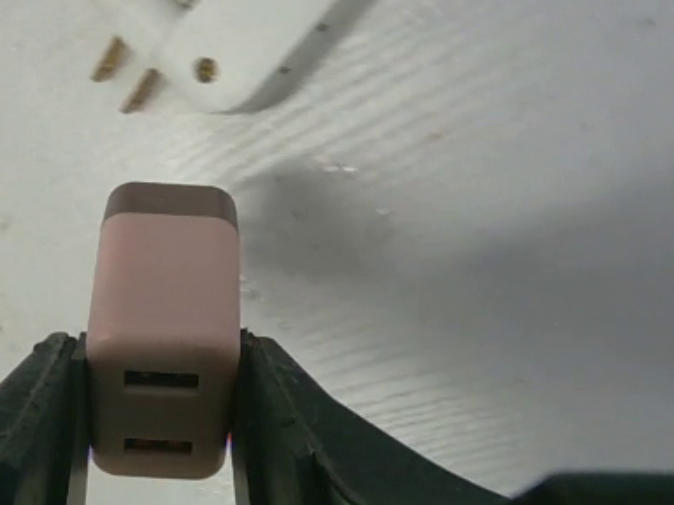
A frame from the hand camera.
Need depth of the spot at pixel <399, 193> from the camera.
(A) 34 cm
(B) 18 cm
Answer: (B)
Next: the spot at pixel <645, 384> or the spot at pixel <313, 490>, which is closer to the camera?
(A) the spot at pixel <313, 490>
(B) the spot at pixel <645, 384>
Answer: (A)
Estimate the distance from the camera to the spot at pixel <360, 223>.
(A) 34 cm
(B) 19 cm
Answer: (B)
